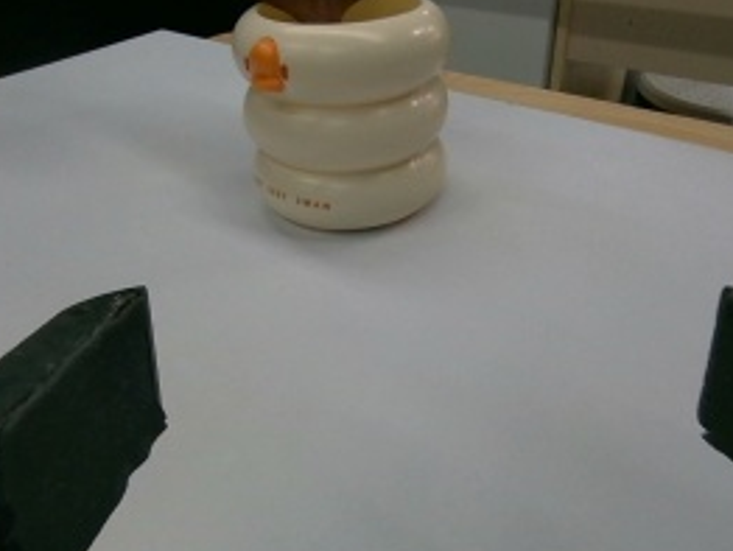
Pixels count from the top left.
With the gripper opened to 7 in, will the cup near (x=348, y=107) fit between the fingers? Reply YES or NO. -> YES
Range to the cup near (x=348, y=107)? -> It's 0.268 m away.
